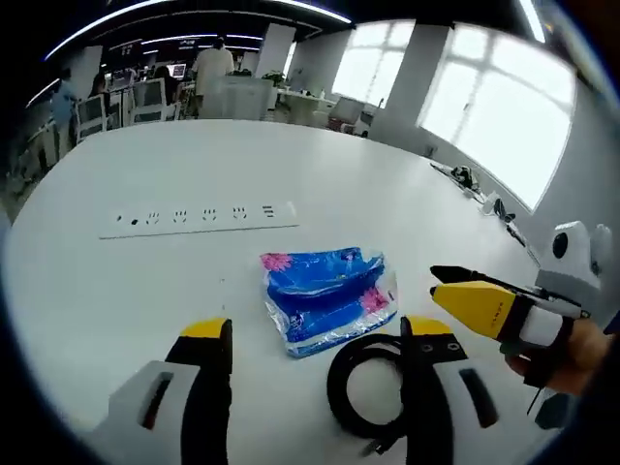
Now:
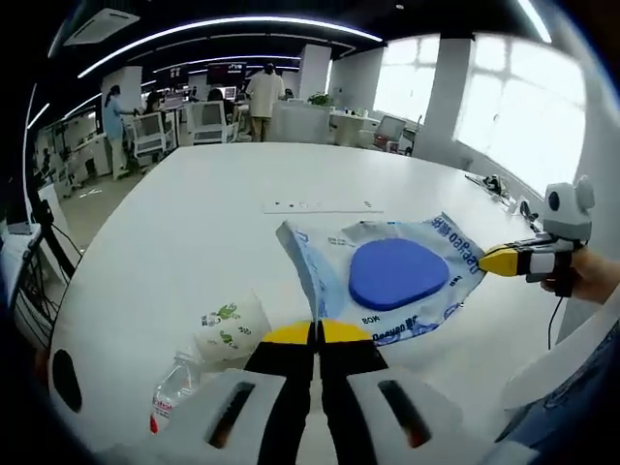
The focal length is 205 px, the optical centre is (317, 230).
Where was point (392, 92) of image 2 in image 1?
[354, 74]
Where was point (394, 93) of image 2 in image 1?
[356, 76]
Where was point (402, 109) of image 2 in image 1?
[362, 92]
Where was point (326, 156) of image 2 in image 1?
[241, 134]
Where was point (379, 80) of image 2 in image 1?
[341, 63]
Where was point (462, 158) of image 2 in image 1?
[425, 145]
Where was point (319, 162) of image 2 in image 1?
[224, 142]
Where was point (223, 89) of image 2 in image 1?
[171, 66]
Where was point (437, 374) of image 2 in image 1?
out of view
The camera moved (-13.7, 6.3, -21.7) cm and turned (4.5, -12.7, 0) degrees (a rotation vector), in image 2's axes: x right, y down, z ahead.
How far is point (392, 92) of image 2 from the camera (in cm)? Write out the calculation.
Same point in image 1: (354, 74)
Lens distortion: too large to triangulate
Depth by eye ≈ 315.7 cm
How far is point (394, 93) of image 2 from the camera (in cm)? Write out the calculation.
Same point in image 1: (356, 76)
Lens distortion: too large to triangulate
Depth by eye ≈ 311.2 cm
